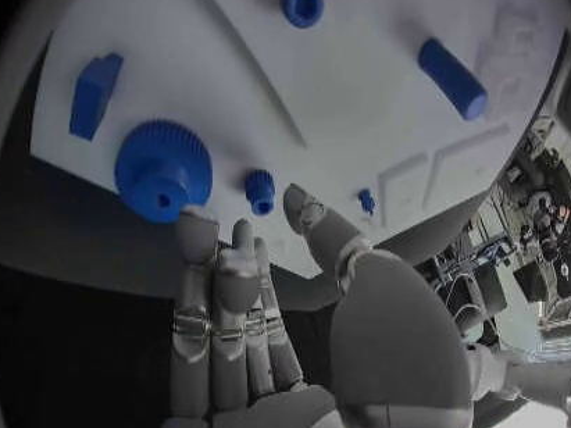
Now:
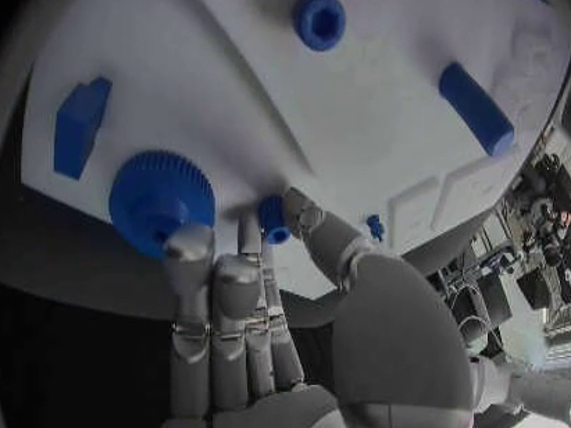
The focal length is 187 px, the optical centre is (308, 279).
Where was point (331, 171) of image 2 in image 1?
[321, 142]
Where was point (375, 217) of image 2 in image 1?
[366, 191]
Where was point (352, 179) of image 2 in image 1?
[341, 152]
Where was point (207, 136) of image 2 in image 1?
[207, 109]
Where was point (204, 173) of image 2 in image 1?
[203, 142]
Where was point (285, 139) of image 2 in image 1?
[278, 112]
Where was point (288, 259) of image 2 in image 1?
[282, 232]
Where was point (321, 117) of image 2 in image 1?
[309, 90]
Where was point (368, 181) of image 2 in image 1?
[358, 154]
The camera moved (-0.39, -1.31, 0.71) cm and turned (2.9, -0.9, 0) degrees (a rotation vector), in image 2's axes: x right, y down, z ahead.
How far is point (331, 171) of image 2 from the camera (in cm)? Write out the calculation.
Same point in image 1: (321, 142)
Lens distortion: too large to triangulate
Depth by eye: about 10.5 cm
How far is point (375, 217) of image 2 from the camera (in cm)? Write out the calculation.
Same point in image 1: (366, 191)
Lens distortion: too large to triangulate
Depth by eye: about 16.8 cm
